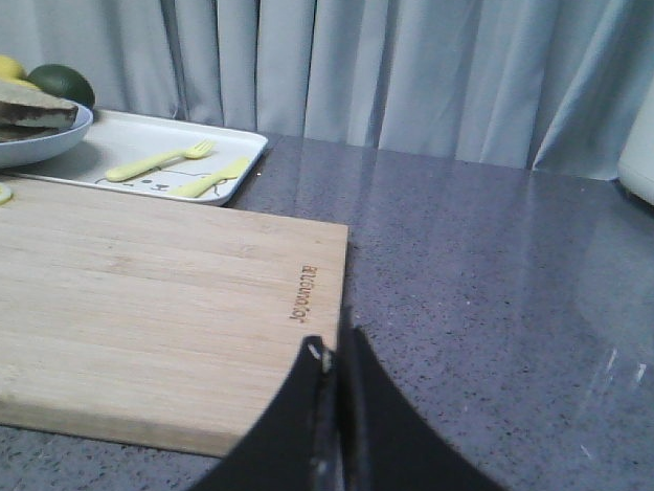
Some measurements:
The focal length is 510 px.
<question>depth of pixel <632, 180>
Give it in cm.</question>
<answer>Approximately 62.5 centimeters.</answer>
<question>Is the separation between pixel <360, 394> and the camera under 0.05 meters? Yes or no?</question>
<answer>No.</answer>
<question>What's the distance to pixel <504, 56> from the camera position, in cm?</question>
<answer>Approximately 65.9 centimeters.</answer>
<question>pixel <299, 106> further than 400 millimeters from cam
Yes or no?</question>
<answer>Yes.</answer>
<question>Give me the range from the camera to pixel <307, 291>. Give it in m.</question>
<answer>Approximately 0.325 meters.</answer>
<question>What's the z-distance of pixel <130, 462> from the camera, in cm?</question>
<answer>Approximately 21.7 centimeters.</answer>
